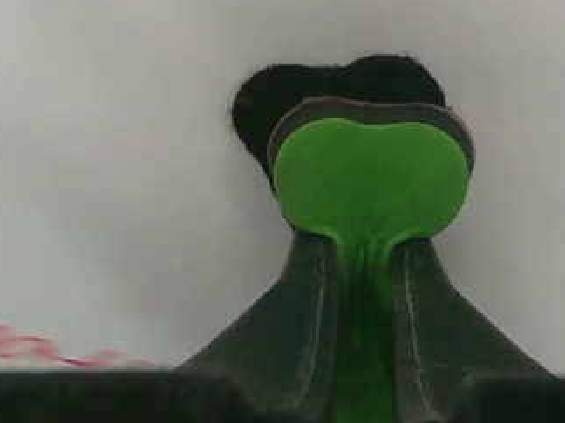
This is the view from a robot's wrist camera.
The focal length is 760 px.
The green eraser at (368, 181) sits 12.2 centimeters from the camera.
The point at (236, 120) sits 15.2 centimeters from the camera.
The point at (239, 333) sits 9.3 centimeters from the camera.
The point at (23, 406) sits 3.6 centimeters from the camera.
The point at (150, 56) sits 14.6 centimeters from the camera.
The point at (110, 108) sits 15.5 centimeters from the camera.
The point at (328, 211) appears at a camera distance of 12.4 centimeters.
